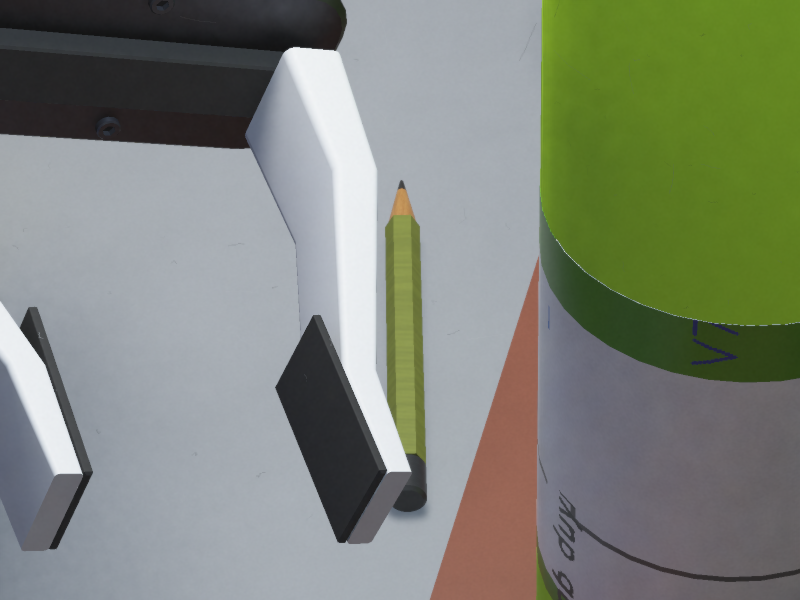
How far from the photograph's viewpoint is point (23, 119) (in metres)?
0.509

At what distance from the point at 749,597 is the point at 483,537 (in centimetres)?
12.6

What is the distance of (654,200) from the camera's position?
0.523 meters

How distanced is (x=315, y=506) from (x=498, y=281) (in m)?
0.106

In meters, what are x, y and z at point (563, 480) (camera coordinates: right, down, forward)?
(0.038, 0.042, 0.601)

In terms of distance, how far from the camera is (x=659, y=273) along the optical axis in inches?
21.06

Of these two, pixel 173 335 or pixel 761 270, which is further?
pixel 173 335

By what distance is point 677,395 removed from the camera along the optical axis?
0.555 m

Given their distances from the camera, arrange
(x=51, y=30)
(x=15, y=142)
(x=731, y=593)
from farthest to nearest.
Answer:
(x=15, y=142) → (x=731, y=593) → (x=51, y=30)

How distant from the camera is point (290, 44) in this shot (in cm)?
51.9

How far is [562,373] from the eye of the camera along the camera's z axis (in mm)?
580

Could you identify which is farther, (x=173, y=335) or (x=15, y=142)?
(x=15, y=142)

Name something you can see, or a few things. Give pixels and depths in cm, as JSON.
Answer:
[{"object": "pencil", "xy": [406, 345], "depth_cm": 75.0}]

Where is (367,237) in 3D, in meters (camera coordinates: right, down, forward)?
(-0.006, -0.012, 0.481)

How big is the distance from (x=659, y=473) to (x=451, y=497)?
15.3 centimetres

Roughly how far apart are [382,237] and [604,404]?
0.789ft

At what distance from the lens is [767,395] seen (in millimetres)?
551

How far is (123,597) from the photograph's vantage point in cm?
69.5
